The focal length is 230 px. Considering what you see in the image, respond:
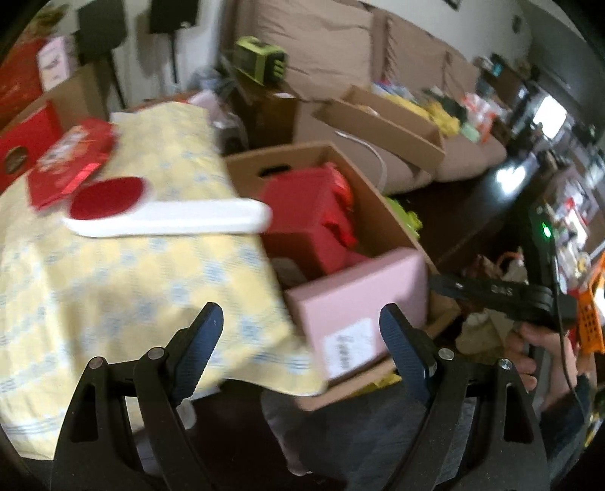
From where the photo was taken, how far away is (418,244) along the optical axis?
0.32 m

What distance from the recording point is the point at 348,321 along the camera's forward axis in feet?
0.81

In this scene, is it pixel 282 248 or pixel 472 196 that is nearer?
pixel 282 248

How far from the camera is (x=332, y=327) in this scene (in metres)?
0.24

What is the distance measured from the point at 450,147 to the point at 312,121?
642 millimetres

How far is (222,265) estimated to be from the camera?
170mm

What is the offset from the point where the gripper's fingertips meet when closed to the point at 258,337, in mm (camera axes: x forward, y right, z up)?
(15, -27, -28)

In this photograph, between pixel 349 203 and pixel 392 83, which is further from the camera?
pixel 392 83

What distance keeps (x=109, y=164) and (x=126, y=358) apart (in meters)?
0.24

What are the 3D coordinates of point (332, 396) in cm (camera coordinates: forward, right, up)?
(21.5, 3.6, -16.8)

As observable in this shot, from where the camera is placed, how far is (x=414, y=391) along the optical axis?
64mm

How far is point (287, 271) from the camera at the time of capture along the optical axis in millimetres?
302

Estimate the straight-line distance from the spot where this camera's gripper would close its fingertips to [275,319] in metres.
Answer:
0.03

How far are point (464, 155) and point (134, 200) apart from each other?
1.17m

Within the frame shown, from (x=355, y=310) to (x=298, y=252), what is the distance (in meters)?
0.09

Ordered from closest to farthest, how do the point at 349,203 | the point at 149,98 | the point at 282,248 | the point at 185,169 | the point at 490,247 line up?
1. the point at 185,169
2. the point at 282,248
3. the point at 349,203
4. the point at 149,98
5. the point at 490,247

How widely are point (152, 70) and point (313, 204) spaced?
40.11 inches

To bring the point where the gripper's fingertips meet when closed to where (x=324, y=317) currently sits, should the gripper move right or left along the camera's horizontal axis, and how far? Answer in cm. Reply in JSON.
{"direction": "right", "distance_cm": 2.5}

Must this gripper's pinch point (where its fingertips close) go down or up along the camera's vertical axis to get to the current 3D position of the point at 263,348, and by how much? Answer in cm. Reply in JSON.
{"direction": "down", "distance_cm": 3.5}

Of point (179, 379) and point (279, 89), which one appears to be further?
point (279, 89)

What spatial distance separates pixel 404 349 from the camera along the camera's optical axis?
7.9cm

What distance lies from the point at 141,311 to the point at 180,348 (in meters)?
0.10

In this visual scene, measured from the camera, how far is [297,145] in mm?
429

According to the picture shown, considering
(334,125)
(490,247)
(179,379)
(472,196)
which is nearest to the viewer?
(179,379)

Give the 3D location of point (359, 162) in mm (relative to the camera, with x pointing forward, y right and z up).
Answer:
(592, 161, 217)

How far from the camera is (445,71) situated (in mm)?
954

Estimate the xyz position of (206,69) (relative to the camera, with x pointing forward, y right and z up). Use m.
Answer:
(0.724, -0.397, 0.737)
